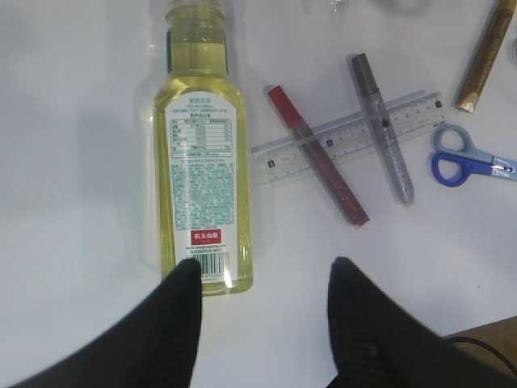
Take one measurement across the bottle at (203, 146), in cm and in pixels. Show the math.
True size ~ 5.9 cm
Edges: (155, 150), (247, 144)
Apparent size = sqrt((247 - 155)**2 + (150 - 144)**2) = 92 px
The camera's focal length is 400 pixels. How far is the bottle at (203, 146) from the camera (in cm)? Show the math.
Depth = focal length * true size / apparent size = 400 * 5.9 / 92 = 25.7 cm
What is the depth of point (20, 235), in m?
0.283
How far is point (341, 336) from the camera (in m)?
0.105
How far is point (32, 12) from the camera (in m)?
0.289
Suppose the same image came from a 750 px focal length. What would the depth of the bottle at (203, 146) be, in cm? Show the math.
Depth = focal length * true size / apparent size = 750 * 5.9 / 92 = 48.1 cm
